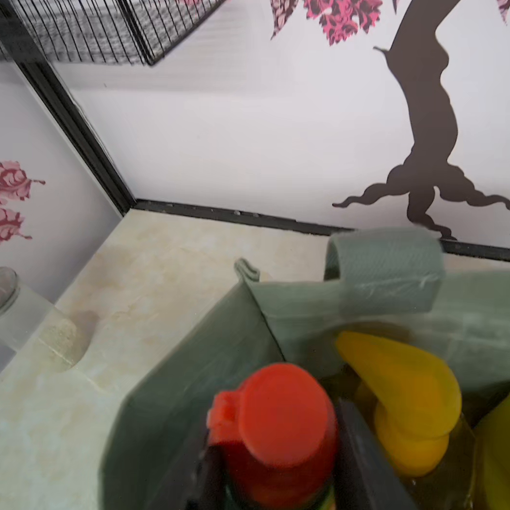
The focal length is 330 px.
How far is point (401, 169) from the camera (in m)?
0.466
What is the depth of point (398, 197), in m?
0.499
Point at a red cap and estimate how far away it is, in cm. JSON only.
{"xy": [271, 422], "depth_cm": 7.4}
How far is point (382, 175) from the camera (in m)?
0.484
